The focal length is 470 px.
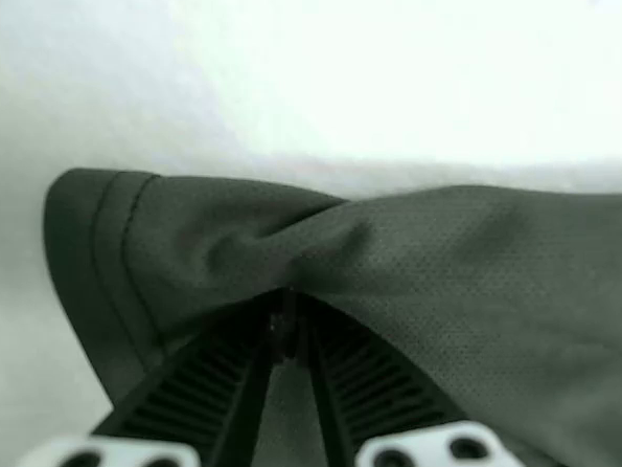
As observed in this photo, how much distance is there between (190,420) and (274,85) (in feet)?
0.25

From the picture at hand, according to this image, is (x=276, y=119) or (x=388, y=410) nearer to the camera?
(x=388, y=410)

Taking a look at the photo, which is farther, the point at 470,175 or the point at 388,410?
the point at 470,175

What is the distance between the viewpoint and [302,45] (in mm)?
112

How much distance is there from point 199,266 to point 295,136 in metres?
0.04

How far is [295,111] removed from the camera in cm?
12.0

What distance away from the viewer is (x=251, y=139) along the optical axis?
0.405ft

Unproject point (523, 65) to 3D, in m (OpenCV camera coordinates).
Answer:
(0.051, -0.041, 0.115)

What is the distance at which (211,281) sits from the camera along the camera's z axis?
0.12 meters

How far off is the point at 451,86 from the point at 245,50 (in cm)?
5.1

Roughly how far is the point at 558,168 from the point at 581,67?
2.6cm

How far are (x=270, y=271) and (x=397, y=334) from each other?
3.9cm

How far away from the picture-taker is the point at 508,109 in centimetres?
12.1

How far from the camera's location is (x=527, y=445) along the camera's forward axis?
0.491 ft

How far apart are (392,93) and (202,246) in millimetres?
62

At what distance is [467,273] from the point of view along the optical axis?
123 mm

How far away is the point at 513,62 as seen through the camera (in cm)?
11.5

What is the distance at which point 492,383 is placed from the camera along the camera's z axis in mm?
136

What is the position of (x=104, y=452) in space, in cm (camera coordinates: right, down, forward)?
(-3.1, 3.3, 7.2)

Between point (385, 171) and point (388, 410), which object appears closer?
point (388, 410)

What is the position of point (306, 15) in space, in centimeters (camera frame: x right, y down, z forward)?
(-0.1, -5.0, 10.9)
